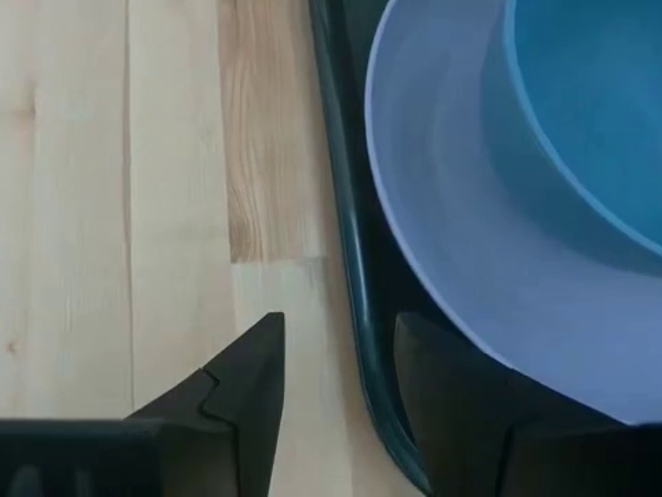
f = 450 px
Q1. Tell me how far into the scene the spot at pixel column 477, row 44 sits, measured from the camera.
A1. around 23.0 cm

Q2. Depth estimate for the plate at column 462, row 276, please.
A2. around 20.0 cm

Q3. Depth reading at the spot at pixel column 617, row 365?
A3. around 20.3 cm

Q4. So how far away from us is the spot at pixel column 304, row 102 in this picture?
A4. around 22.3 cm

Q5. What depth would a depth sensor at the camera report for the spot at pixel column 47, row 322?
A5. around 18.3 cm

Q6. distance the spot at pixel column 618, row 89 and the plate at column 462, row 276
A6. around 12.5 cm

Q7. How far apart are the spot at pixel column 47, row 322 and the spot at pixel column 477, row 44 in real space, point to point?
A7. around 24.1 cm

Q8. The spot at pixel column 618, row 89: less than 11 cm from camera? Reply YES or NO.
A8. NO

